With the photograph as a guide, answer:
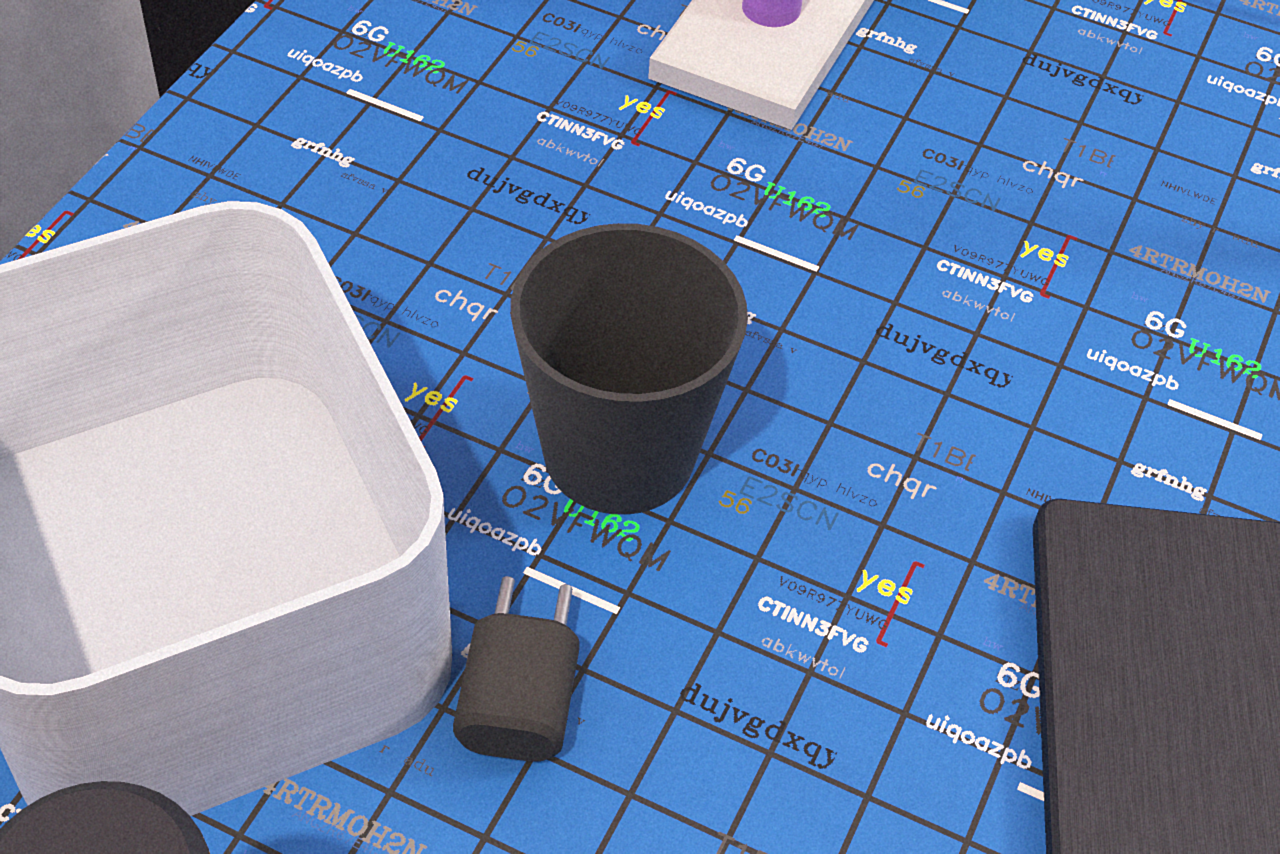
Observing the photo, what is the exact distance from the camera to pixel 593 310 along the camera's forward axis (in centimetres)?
63.2

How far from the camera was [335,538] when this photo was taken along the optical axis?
24.33 inches

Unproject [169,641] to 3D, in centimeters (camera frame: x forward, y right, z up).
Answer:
(59.0, -15.0, -6.9)

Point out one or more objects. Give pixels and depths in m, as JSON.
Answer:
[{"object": "cup", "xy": [625, 341], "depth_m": 0.644}, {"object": "plug", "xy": [518, 682], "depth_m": 0.563}]

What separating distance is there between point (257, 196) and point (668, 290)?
189 millimetres

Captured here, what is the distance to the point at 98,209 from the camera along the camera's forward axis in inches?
27.94

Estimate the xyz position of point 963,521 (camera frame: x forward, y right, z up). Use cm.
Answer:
(63.9, 11.2, -3.3)

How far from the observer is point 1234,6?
821 millimetres

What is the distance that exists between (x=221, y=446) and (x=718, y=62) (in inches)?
10.40

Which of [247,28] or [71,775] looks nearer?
[71,775]

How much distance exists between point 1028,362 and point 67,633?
0.352 meters

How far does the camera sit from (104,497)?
62.3 cm

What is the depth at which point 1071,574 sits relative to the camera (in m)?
0.613

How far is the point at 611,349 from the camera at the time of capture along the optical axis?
2.121 feet

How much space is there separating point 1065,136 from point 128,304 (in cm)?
38.6

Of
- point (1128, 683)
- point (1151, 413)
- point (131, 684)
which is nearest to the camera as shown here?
point (131, 684)

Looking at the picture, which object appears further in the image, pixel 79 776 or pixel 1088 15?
pixel 1088 15

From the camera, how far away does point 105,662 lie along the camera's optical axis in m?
0.584
